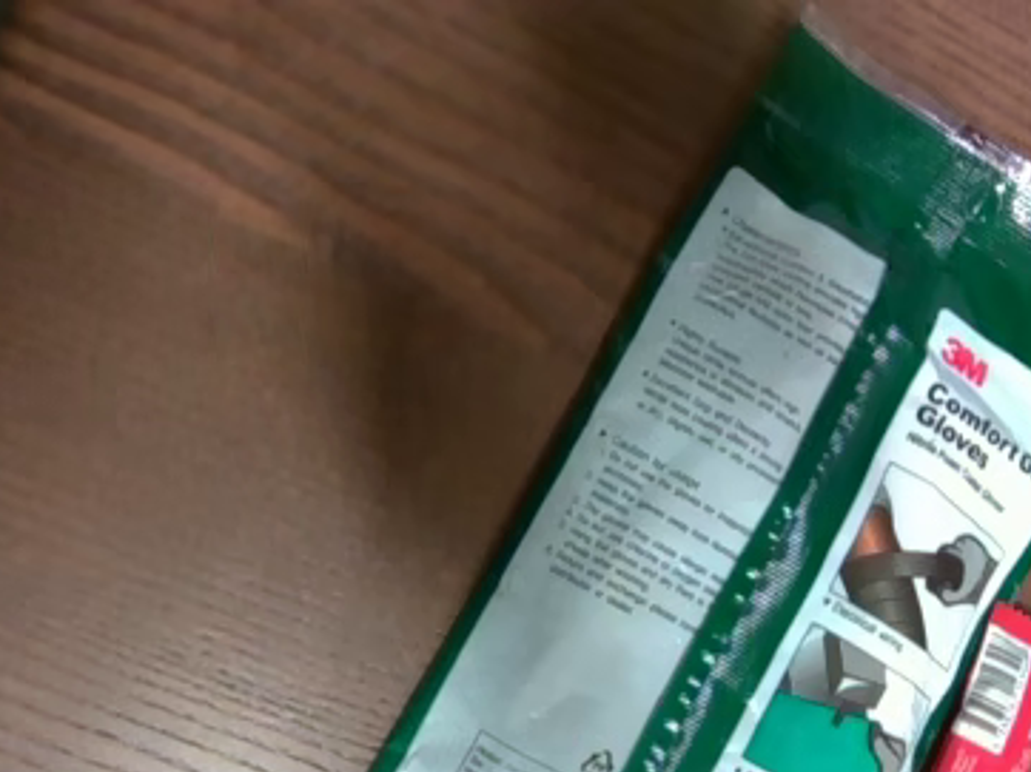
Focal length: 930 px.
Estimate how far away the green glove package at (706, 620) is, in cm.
24.9
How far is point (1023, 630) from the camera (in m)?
0.261
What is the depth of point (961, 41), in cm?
26.6
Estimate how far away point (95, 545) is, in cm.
22.1
